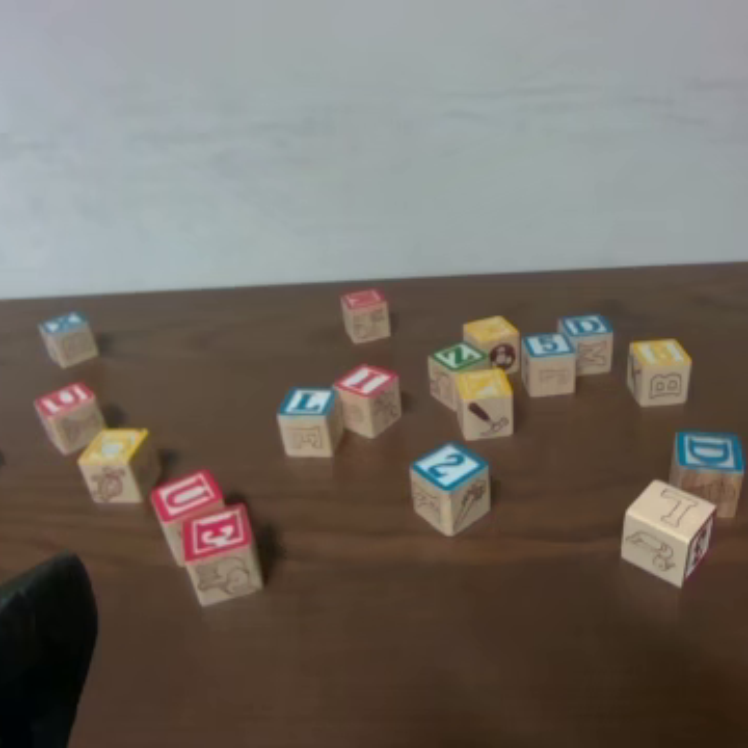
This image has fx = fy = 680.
- Along the approach direction, how far is the pale yellow-faced cube at (657, 356) past the fingertips? A rough figure will do. Tell me briefly.
- 317 mm forward.
- How far should the hand move laterally to line up with the pale yellow-faced cube at (657, 356)? A rough figure will do. Tell me briefly.
- Looks like 142 mm right.
- What's the horizontal offset of the blue-lettered cube at (709, 453) from the tool tip in this view? A rough figure will do. Tell me briefly.
- Should be 137 mm right.
- Along the gripper's pointing direction, would the blue-lettered cube at (709, 453) lie beyond a 390 mm advance?
- no
